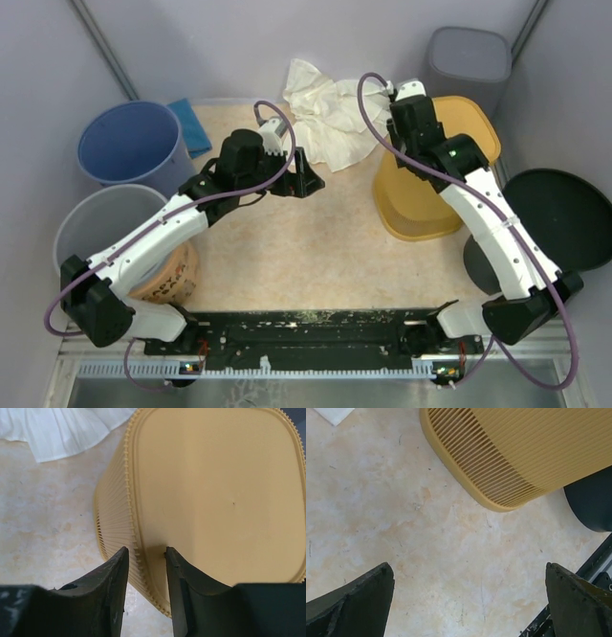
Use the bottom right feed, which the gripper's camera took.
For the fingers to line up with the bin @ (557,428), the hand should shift 9.6 centimetres right.
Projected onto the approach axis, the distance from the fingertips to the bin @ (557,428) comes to 20.6 centimetres.
